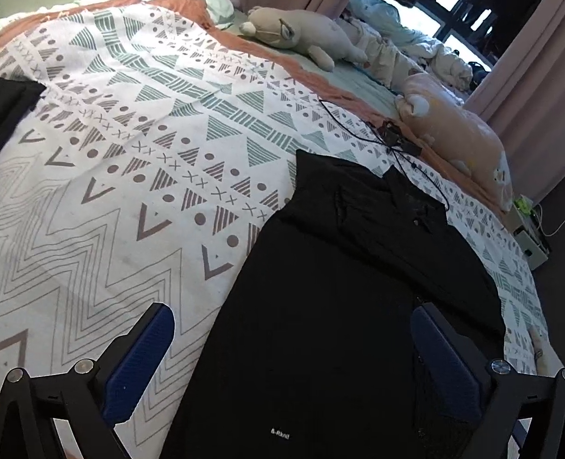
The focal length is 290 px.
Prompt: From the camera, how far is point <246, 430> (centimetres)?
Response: 19.2 cm

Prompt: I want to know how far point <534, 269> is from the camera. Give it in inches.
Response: 51.9 in

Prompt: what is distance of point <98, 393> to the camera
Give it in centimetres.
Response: 5.8 cm

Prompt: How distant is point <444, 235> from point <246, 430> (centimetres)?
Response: 54.2 cm

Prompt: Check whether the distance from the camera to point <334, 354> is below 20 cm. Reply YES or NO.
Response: NO

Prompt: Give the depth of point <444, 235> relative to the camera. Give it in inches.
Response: 21.7 in

